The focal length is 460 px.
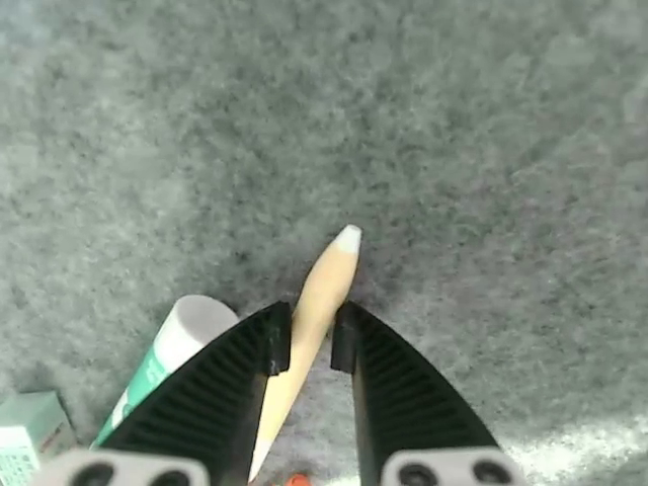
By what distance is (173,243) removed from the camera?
0.119 m

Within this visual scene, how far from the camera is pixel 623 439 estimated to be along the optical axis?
0.136 metres

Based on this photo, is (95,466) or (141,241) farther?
(141,241)

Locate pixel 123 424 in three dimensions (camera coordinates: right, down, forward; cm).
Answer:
(-3.8, 3.3, 8.3)

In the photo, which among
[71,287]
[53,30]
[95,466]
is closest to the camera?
[95,466]

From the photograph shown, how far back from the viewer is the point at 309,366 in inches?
4.91

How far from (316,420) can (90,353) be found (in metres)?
0.069

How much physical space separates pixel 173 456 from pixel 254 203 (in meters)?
0.059

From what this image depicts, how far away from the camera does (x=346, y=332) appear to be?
4.49 inches

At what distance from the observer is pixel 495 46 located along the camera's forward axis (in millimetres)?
99

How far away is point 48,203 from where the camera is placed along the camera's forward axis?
11.7 centimetres

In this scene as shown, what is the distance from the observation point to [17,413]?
0.135m

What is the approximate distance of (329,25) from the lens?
0.099m

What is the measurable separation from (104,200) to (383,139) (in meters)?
0.071

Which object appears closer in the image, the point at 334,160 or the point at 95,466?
the point at 95,466

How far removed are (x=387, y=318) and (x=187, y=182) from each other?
0.206 feet

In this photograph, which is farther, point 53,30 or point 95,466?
point 53,30

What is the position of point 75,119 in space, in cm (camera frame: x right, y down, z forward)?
(-6.1, -2.9, 10.8)

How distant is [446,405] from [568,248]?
2.09 inches

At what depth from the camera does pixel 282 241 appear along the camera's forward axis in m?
0.118

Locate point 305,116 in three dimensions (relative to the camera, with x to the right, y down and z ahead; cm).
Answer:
(-0.7, -2.9, 10.6)

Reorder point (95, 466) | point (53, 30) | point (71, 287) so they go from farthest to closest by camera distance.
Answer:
point (71, 287), point (53, 30), point (95, 466)

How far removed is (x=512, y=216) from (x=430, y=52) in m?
0.044
